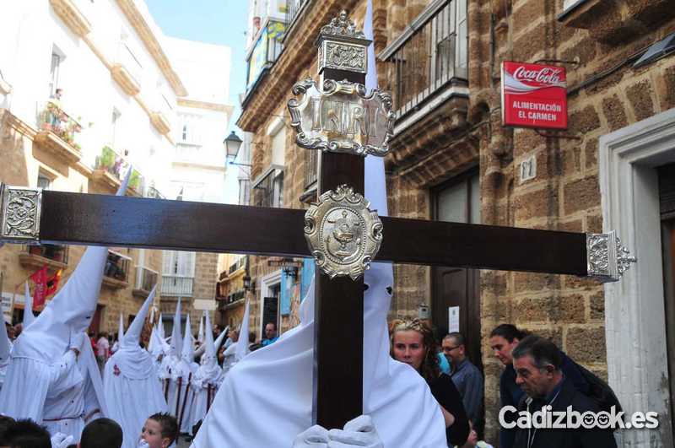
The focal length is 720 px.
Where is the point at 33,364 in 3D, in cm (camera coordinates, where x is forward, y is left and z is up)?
(546, 230, -107)

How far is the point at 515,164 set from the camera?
20.0ft

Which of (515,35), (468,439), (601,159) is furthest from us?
(515,35)

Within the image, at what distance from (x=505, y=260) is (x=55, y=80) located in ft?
65.9

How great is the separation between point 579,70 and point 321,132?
164 inches

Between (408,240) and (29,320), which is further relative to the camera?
(29,320)

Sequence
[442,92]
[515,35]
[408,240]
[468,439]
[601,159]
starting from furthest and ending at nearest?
[442,92] → [515,35] → [601,159] → [468,439] → [408,240]

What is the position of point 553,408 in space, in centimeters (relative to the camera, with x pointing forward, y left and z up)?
(332, -99, -85)

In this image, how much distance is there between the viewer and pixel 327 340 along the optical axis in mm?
1932

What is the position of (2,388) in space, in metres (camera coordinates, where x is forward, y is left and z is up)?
(5.50, 2.55, -1.26)

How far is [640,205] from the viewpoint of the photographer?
505 centimetres

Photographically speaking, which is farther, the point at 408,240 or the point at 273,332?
the point at 273,332

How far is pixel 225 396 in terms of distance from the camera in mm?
2146

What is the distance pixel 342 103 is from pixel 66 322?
14.4 feet

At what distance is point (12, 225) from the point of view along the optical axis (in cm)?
188

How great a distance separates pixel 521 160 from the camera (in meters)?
6.03

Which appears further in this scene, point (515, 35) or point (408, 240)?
point (515, 35)

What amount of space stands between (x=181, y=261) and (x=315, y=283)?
33.8 meters

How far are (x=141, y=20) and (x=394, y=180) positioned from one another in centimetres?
2035

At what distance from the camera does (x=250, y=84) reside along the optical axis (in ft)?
58.9

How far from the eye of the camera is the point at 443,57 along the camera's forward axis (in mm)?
8531

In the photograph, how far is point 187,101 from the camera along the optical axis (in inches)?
1485

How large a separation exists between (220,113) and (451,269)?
3221 centimetres
